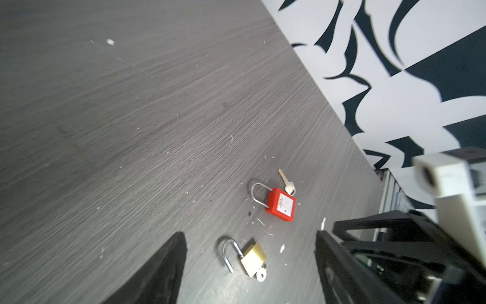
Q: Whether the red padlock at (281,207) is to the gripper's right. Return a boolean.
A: true
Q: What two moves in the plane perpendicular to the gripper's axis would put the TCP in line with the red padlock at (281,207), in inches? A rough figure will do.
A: right 2 / down 5
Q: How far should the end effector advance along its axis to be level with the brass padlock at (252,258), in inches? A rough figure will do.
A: 4
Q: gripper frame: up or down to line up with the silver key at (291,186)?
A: down
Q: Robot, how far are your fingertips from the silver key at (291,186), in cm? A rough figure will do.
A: 25
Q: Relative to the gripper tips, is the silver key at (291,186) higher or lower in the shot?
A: higher
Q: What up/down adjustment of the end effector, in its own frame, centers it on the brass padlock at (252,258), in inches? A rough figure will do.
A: down 6
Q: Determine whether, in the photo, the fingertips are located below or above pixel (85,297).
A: above
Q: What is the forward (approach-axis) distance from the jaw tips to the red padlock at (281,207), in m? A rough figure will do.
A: 0.15
